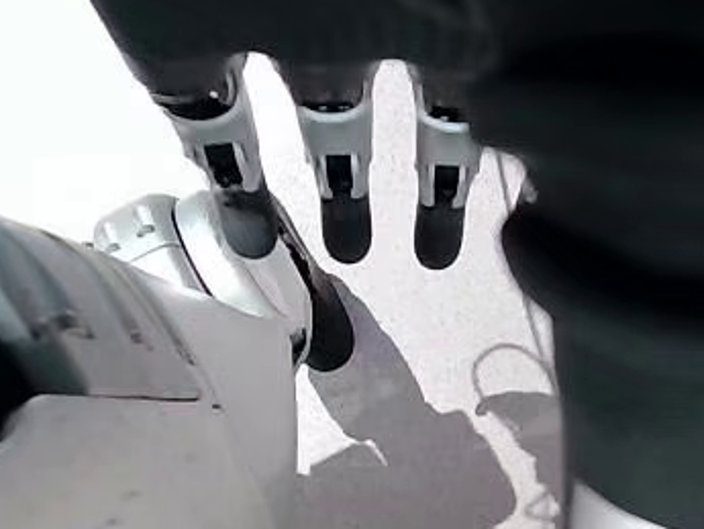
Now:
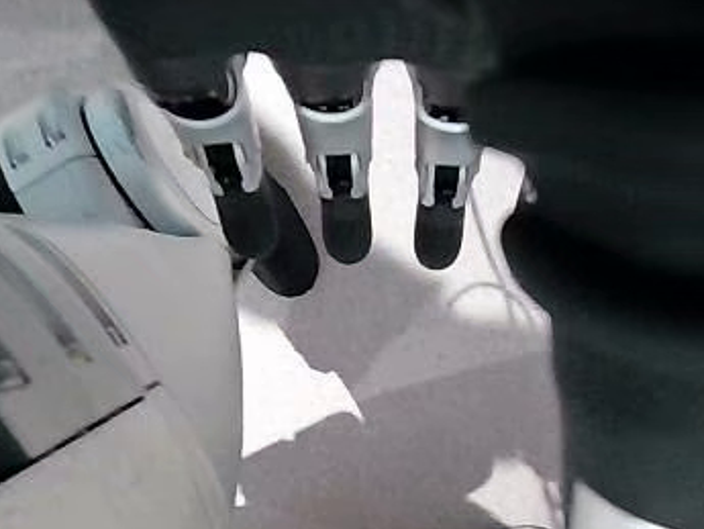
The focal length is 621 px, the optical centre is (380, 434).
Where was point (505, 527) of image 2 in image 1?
out of view
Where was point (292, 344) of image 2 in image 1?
[324, 418]
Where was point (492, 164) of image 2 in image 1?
hidden
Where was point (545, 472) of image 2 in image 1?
out of view
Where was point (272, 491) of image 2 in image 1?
out of view
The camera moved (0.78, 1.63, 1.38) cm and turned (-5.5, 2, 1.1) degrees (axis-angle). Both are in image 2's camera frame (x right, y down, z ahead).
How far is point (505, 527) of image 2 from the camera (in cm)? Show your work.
Same point in image 1: out of view, so can't triangulate
Depth ≈ 79.3 cm
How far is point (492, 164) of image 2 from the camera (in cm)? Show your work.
Same point in image 1: hidden, so can't triangulate
Depth ≈ 67.2 cm
